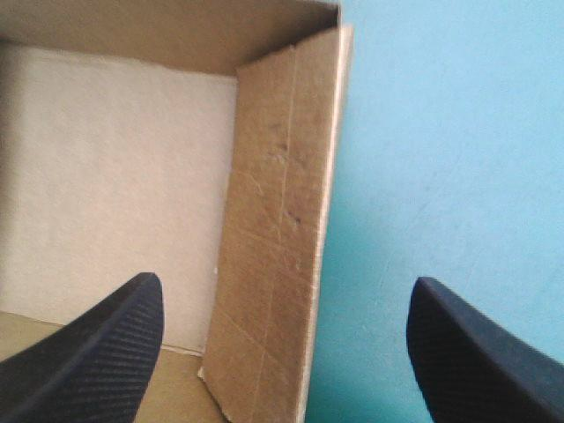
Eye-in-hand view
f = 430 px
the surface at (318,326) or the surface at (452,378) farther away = the surface at (318,326)
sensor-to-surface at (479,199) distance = 0.278 m
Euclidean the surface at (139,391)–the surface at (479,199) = 0.239 m
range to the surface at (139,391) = 0.106 m
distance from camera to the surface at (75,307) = 0.294 m
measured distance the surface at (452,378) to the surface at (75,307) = 0.267 m
